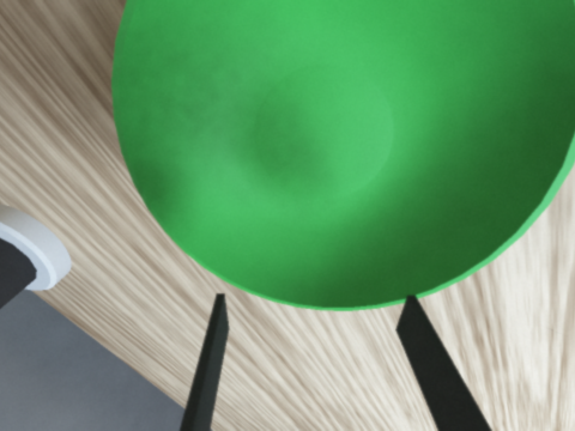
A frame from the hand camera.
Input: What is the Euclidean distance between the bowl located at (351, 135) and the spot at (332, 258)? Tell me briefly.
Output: Looks like 7.3 cm.
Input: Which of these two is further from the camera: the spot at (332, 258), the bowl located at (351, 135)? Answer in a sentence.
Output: The spot at (332, 258) lies farther out.
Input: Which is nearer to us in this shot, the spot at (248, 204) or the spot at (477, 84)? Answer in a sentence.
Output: The closer one is the spot at (477, 84).
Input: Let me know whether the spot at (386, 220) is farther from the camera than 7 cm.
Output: Yes
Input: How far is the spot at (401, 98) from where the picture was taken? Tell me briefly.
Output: About 12.9 cm.
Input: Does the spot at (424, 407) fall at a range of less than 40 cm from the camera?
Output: Yes
